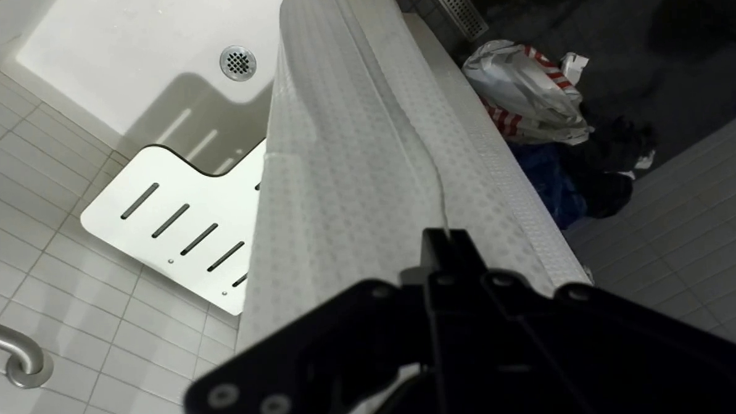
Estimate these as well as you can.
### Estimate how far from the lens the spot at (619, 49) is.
1.58 m

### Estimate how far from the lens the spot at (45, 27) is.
1.35 m

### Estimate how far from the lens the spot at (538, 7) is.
1.46 m

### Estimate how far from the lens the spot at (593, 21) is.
1.50 m

